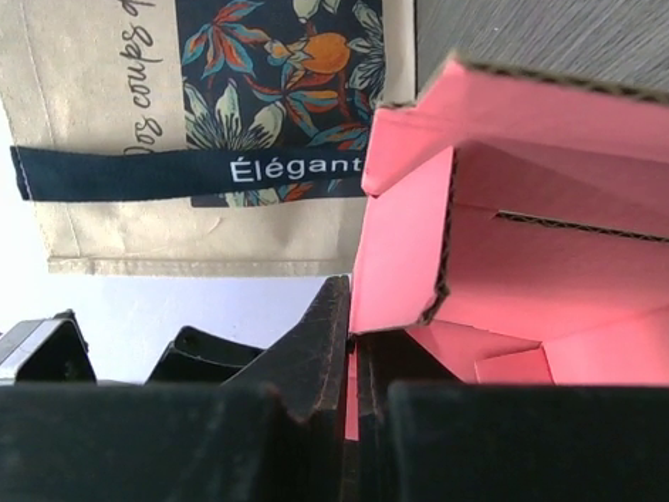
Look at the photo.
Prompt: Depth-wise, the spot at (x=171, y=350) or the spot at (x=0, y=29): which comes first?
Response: the spot at (x=171, y=350)

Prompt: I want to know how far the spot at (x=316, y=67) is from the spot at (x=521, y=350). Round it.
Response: 9 inches

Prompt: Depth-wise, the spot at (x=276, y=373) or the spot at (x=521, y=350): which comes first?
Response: the spot at (x=276, y=373)

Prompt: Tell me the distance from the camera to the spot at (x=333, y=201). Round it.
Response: 16 inches

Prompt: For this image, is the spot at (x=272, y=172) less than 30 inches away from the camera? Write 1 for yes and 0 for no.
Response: 1

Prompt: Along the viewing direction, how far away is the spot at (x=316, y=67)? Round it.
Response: 14 inches

